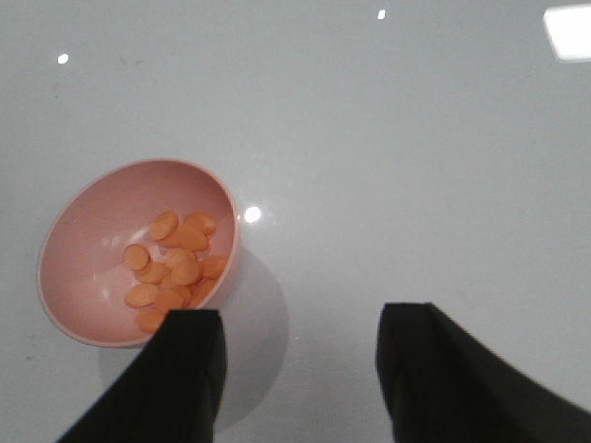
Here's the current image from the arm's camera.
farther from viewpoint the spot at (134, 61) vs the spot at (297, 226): the spot at (134, 61)
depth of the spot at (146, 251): 350 mm
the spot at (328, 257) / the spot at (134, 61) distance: 300 mm
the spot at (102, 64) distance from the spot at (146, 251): 241 mm
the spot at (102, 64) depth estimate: 479 mm
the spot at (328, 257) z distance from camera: 334 mm
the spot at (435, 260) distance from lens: 319 mm
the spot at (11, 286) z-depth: 367 mm
